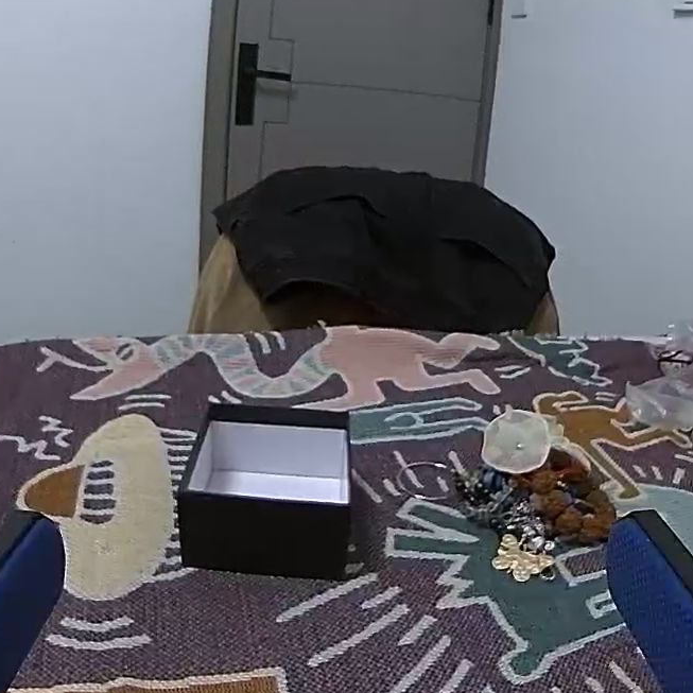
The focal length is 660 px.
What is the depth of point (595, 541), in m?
0.432
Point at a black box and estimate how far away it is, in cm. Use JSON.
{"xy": [275, 513], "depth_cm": 36.8}
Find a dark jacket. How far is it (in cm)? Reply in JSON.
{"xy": [434, 254], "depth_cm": 90.9}
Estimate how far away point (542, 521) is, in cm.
43.5
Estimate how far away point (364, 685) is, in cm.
30.8
